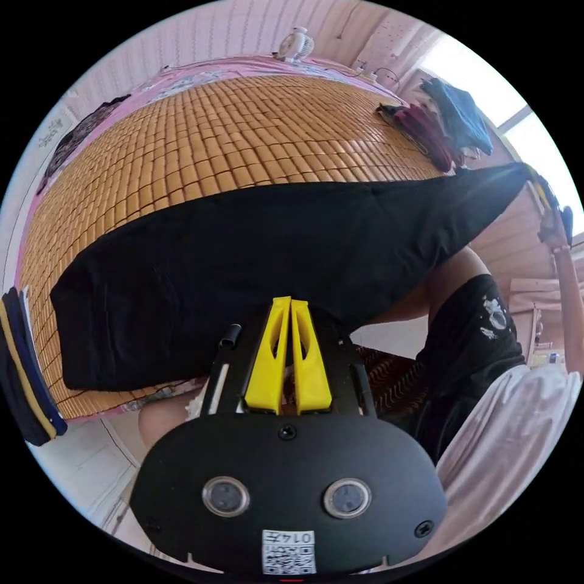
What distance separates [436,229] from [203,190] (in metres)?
0.46

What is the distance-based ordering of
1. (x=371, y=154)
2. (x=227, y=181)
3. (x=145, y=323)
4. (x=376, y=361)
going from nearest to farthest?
(x=145, y=323) → (x=227, y=181) → (x=371, y=154) → (x=376, y=361)

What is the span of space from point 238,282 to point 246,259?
31 millimetres

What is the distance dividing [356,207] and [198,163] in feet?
0.93

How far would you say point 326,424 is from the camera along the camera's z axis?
4.8 cm

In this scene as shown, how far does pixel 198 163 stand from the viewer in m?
0.21

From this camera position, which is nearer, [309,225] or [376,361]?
[309,225]

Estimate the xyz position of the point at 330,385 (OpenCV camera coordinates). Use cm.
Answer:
(1.6, 3.7, 6.6)

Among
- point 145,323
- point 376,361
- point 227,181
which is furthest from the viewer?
point 376,361

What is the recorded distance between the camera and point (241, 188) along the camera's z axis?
223 mm

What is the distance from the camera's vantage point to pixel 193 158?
0.700ft

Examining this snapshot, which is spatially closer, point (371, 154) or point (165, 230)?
point (165, 230)

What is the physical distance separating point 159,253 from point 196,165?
0.17 meters

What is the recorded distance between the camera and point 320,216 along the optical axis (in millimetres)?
227

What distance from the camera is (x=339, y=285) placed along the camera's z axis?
227mm

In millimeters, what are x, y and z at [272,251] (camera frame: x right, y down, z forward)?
(-27, -59, 210)

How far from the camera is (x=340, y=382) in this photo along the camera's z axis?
0.07 metres

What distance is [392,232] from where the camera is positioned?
250mm

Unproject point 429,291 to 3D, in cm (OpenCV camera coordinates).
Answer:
(38.4, -1.9, 39.5)

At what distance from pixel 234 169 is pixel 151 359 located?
1.014 ft

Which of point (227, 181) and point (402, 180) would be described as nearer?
point (227, 181)

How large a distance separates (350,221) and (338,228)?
2.6 centimetres

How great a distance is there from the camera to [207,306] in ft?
0.62
